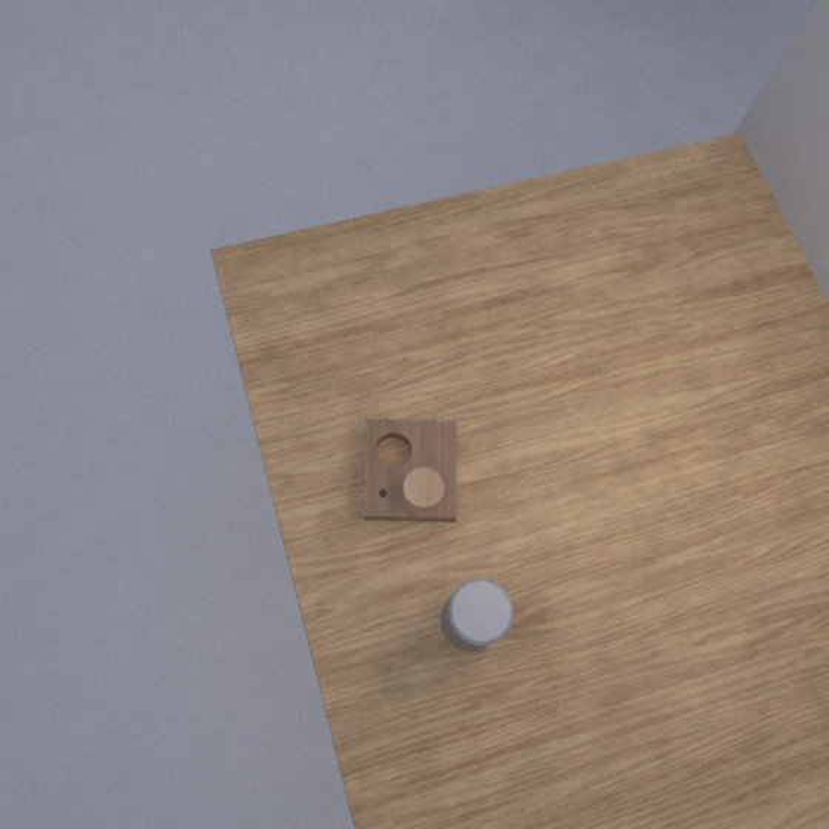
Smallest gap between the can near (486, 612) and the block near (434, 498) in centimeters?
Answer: 9
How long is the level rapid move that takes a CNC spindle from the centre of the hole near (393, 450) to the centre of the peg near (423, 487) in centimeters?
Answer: 7
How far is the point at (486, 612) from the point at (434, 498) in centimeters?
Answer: 17
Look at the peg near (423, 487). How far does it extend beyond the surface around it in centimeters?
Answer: 2
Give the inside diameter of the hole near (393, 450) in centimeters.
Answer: 5
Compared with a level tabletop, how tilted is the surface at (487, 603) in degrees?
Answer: 0
